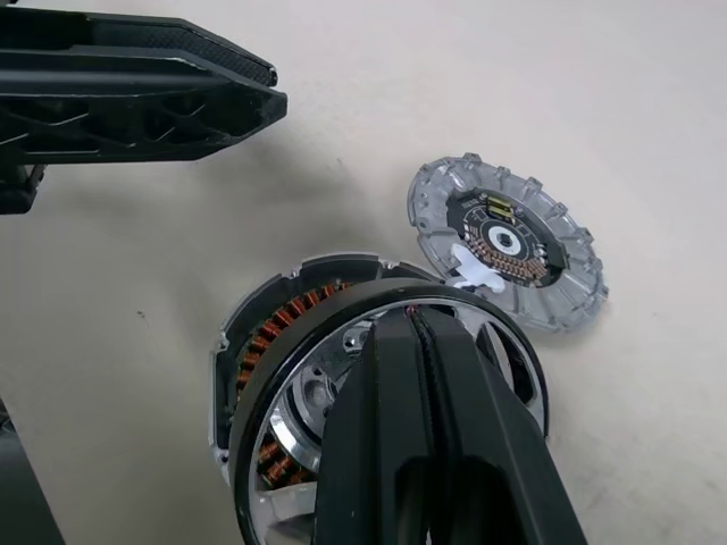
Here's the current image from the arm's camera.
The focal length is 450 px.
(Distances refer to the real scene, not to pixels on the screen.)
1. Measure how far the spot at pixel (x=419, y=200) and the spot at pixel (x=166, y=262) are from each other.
10.5 centimetres.
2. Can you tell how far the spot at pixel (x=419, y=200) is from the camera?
17.7 centimetres.
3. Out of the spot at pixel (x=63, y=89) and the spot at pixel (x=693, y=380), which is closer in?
The spot at pixel (x=63, y=89).
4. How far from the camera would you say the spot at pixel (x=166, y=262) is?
18.1 centimetres.
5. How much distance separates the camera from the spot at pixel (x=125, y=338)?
16.1 centimetres.
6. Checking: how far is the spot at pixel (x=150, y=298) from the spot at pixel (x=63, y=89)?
9.1 centimetres.
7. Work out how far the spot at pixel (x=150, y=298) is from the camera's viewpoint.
17.1 centimetres.
